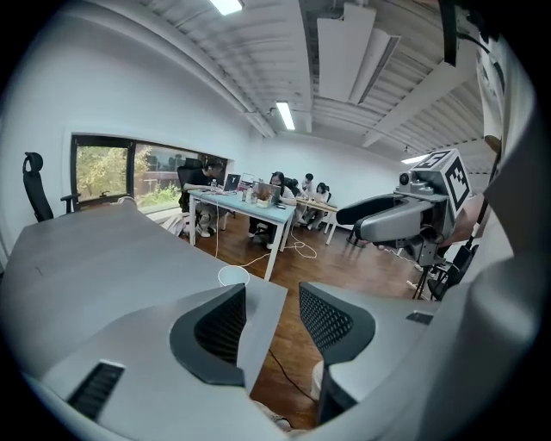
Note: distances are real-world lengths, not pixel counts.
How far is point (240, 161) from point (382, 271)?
458.9cm

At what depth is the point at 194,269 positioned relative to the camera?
362mm

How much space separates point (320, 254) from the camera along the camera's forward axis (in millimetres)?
2143

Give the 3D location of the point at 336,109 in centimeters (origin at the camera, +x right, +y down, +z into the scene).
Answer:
(142.8, -251.2, 227.6)

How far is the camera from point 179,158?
6.739ft

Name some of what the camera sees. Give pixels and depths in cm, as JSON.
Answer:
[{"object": "cup", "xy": [233, 275], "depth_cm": 30.8}]

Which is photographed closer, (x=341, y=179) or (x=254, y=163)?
(x=341, y=179)

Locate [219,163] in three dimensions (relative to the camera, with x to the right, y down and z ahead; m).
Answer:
(-0.732, -0.768, 1.617)

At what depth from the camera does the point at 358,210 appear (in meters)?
0.17

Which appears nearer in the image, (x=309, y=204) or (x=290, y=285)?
(x=290, y=285)

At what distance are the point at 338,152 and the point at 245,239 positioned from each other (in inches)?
145.27

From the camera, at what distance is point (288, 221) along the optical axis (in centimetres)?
181.7

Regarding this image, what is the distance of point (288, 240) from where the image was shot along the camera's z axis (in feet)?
7.80

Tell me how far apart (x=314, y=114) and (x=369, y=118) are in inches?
56.12

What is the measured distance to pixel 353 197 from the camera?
143.14 inches

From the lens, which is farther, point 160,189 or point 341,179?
point 341,179

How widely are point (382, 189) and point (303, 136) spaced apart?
2993 mm

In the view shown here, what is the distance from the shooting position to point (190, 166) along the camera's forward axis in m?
1.69
